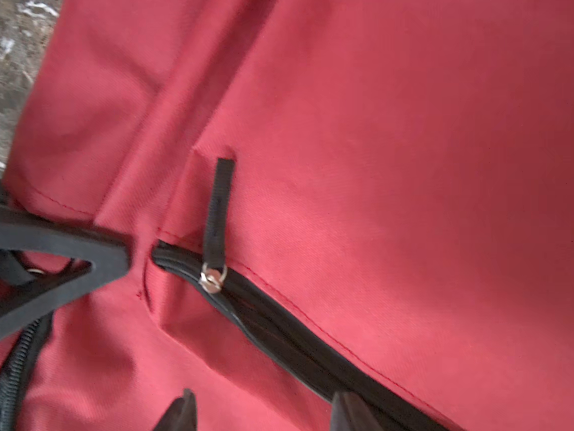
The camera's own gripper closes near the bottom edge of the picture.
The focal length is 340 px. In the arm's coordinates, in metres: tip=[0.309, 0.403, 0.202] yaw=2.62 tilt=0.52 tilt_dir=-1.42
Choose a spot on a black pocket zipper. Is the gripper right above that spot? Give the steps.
Black pocket zipper: at (305, 354)
Going straight down, the gripper lands at: (306, 341)
Gap right in the picture ≈ -0.001 m
Gap up in the picture ≈ -0.005 m
Picture right, in the arm's axes = (cos(yaw), sin(yaw)) = (cos(2.62), sin(2.62)) = (-0.867, 0.498)
Picture up, in the arm's axes = (-sin(yaw), cos(yaw)) = (-0.498, -0.867)
Move = gap right × picture right + gap up × picture up = -0.001 × (-0.867, 0.498) + (-0.005) × (-0.498, -0.867) = (0.003, 0.004) m
Target = tip + move = (0.309, 0.403) + (0.003, 0.004) = (0.312, 0.407) m
Distance to move = √(0.003² + 0.004²) = 0.005 m
Lined up (within 0.02 m)? 0.005 < 0.02, so yes
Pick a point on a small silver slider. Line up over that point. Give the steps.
Small silver slider: at (212, 282)
Going straight down, the gripper lands at: (306, 341)
Gap right in the picture ≈ -0.037 m
Gap up in the picture ≈ 0.024 m
Picture right, in the arm's axes = (cos(yaw), sin(yaw)) = (cos(2.62), sin(2.62)) = (-0.867, 0.498)
Picture up, in the arm's axes = (-sin(yaw), cos(yaw)) = (-0.498, -0.867)
Move = gap right × picture right + gap up × picture up = -0.037 × (-0.867, 0.498) + 0.024 × (-0.498, -0.867) = (0.020, -0.039) m
Target = tip + move = (0.309, 0.403) + (0.020, -0.039) = (0.329, 0.364) m
Distance to move = √(0.020² + (-0.039)²) = 0.044 m
Lined up before moving (within 0.02 m)? 0.044 ≥ 0.02, so no
